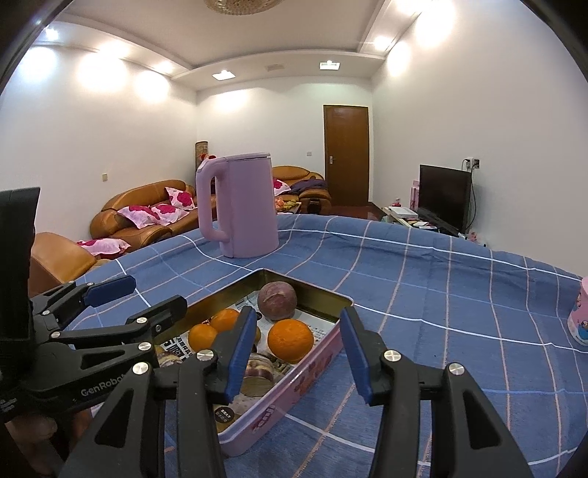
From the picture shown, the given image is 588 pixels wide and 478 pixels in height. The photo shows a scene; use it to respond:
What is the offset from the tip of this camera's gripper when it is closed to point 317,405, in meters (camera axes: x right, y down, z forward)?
(0.017, 0.097, 0.036)

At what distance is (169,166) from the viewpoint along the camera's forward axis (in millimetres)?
3171

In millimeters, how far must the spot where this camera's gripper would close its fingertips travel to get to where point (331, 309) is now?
146

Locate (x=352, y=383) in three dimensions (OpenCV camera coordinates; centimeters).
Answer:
(5.4, 12.4, 18.5)

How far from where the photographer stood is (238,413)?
156 mm

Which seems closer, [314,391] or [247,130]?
[314,391]

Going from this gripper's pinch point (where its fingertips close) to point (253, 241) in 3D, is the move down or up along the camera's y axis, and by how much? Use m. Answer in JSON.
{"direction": "up", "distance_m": 0.060}

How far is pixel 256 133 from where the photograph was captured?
387.0 cm

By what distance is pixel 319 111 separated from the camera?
3666mm

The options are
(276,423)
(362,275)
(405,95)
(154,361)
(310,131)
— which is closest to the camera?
(154,361)

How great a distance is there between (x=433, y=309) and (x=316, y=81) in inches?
182.82

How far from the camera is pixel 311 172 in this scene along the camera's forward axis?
3881 millimetres

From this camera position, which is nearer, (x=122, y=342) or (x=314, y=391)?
(x=122, y=342)

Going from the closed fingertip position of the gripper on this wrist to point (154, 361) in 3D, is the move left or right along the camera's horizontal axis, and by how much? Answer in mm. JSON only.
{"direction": "left", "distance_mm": 70}

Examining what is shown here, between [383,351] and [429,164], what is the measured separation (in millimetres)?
2452

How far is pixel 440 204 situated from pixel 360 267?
5.272 feet

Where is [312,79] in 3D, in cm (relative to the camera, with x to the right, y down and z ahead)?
(30.2, -334.8, 342.2)

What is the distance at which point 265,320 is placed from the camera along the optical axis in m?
0.280

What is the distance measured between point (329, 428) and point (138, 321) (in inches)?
6.39

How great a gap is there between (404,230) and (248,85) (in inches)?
183.46

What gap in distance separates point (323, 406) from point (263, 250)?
356mm

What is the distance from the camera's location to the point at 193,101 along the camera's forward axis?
3535 millimetres

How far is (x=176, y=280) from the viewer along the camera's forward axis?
369 millimetres

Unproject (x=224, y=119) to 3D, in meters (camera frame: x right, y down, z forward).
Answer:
(-1.436, -2.671, 3.779)

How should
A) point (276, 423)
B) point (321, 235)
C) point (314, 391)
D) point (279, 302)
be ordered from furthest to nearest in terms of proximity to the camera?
point (321, 235), point (279, 302), point (314, 391), point (276, 423)

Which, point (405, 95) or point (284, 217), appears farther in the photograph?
point (405, 95)

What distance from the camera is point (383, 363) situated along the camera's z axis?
0.231 ft
